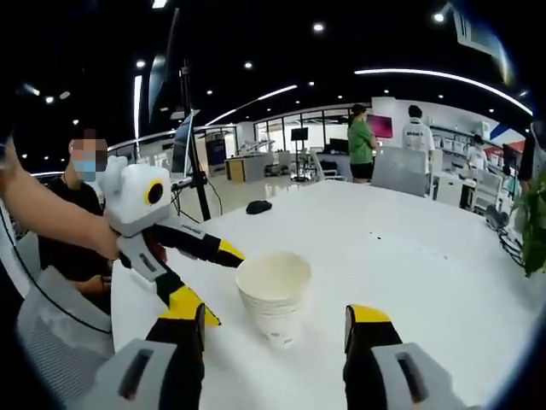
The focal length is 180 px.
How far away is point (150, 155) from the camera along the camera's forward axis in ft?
14.55

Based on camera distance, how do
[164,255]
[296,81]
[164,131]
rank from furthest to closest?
[164,131]
[296,81]
[164,255]

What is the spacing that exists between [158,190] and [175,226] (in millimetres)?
56

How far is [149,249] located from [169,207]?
62 millimetres

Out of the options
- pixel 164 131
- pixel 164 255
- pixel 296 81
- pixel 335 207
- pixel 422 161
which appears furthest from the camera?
pixel 164 131

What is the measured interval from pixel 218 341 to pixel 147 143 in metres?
6.22

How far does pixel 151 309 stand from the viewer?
0.24 m

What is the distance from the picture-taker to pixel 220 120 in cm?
501.1

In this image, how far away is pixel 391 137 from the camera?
7.189 feet

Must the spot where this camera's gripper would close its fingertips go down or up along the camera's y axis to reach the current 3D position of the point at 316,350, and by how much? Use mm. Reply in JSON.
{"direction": "down", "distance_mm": 109}

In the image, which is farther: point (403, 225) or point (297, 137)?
point (297, 137)

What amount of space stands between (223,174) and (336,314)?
5733 mm

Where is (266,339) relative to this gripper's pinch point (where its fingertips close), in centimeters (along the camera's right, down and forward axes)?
(-2.1, 10.5, 7.4)

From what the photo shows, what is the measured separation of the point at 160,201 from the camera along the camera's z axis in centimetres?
17.2

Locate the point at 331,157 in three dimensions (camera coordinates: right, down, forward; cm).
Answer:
(138.1, -148.5, 398.9)

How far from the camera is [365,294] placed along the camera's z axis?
0.25 meters

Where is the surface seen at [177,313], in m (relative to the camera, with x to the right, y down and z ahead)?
(-0.052, 0.050, 0.077)

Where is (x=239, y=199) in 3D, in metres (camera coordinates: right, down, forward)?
(-0.667, -0.384, 3.412)

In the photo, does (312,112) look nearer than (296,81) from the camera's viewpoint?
No

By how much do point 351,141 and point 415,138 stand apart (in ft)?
2.71

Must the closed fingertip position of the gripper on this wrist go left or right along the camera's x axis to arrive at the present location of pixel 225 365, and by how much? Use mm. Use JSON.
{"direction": "left", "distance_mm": 71}

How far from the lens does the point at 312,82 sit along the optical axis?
3231mm

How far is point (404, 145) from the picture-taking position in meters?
1.62

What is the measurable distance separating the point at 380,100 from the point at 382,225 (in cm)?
500.8

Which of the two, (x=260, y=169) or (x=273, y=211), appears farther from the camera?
(x=260, y=169)

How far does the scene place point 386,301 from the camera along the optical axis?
228 millimetres

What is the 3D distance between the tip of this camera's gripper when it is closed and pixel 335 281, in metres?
0.20
